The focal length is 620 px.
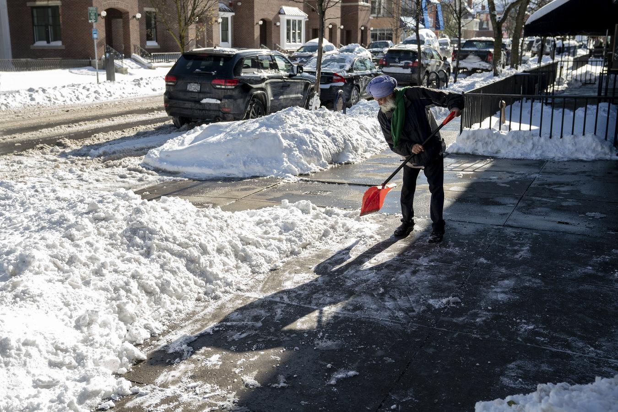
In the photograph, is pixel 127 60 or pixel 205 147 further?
pixel 127 60

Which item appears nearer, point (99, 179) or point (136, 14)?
point (99, 179)

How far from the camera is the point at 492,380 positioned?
3775 mm

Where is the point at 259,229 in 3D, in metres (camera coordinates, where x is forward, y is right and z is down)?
(6.37, -0.50, 0.24)

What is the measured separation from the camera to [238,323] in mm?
4645

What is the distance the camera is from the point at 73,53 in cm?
3409

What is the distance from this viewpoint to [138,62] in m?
35.1

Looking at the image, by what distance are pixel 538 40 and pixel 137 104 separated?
4958 cm

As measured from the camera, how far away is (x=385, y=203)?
7.86 m

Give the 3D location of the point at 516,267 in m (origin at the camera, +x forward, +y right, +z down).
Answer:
(5.59, 1.85, 0.55)

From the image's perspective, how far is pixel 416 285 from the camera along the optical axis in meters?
5.25

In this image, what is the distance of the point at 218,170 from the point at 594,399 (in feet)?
24.0

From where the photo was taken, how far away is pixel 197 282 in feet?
17.0

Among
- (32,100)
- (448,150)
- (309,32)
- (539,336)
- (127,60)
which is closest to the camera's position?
(539,336)

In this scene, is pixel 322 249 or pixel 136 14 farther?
pixel 136 14

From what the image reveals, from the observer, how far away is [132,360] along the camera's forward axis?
13.5ft

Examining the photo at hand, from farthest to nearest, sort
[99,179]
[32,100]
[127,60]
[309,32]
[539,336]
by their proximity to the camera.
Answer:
[309,32]
[127,60]
[32,100]
[99,179]
[539,336]

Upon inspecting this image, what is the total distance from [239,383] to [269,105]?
10.4m

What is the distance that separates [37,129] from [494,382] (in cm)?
1314

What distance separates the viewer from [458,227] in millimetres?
6809

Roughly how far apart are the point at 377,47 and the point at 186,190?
3688cm

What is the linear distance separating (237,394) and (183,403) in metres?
0.31

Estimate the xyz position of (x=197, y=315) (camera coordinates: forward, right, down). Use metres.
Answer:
(4.79, -0.85, 0.84)
